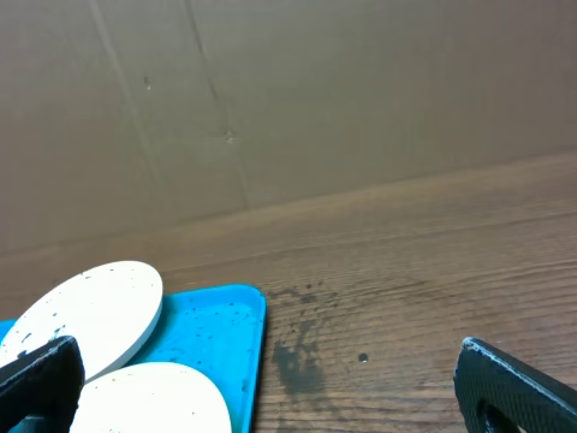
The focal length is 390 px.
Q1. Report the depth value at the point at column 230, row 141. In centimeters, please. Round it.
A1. Maybe 59 cm.

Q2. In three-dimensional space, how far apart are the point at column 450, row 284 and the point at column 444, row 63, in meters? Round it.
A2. ~0.30 m

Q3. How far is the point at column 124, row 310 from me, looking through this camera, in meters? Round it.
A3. Its depth is about 0.44 m.

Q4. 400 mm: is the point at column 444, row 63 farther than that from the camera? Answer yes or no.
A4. yes

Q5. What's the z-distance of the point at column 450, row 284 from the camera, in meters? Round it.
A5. 0.37 m or so.

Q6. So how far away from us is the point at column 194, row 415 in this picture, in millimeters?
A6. It's 293 mm away.

